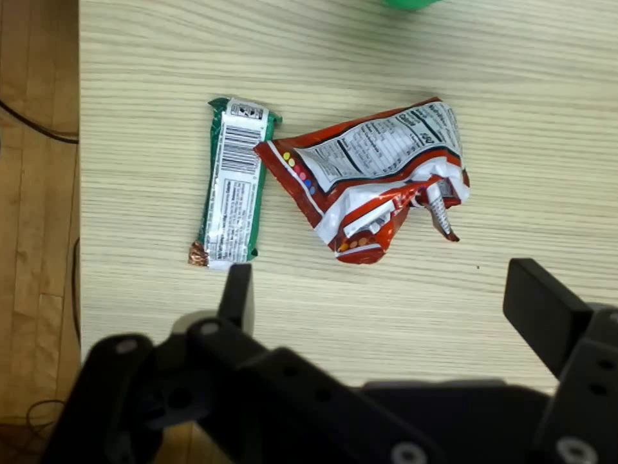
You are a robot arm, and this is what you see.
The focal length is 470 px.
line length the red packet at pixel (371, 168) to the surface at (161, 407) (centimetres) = 23.5
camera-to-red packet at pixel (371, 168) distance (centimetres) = 31.1
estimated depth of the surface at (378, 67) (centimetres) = 35.1
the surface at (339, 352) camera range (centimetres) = 40.1
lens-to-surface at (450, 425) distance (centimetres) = 8.5
